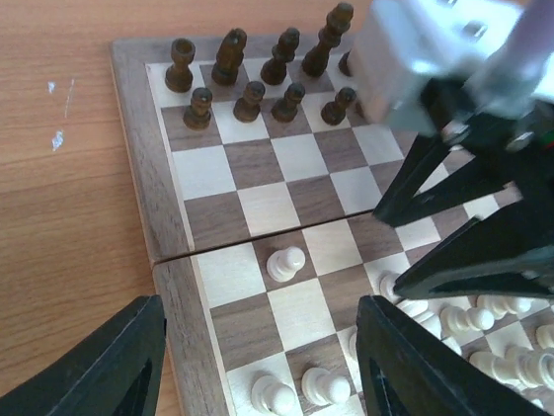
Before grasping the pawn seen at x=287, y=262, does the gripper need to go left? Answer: No.
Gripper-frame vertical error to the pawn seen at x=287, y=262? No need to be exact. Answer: You'd move 0.05 m down.
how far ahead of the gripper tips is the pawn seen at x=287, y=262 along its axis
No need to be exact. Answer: About 0.09 m, forward only.
